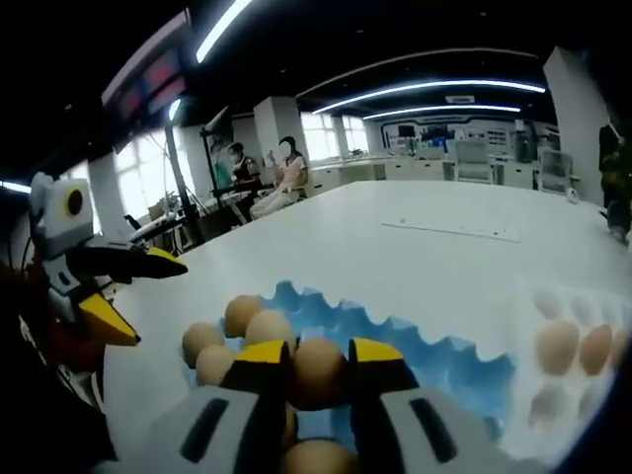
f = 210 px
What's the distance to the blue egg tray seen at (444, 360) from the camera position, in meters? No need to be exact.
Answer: about 0.11 meters
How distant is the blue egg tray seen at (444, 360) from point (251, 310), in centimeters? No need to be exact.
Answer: about 16 centimeters
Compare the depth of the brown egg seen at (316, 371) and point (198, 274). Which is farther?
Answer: point (198, 274)
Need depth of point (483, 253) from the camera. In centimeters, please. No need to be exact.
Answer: about 24 centimeters
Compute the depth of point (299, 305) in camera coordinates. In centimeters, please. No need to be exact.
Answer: about 21 centimeters
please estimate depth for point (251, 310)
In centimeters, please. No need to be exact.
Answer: about 17 centimeters
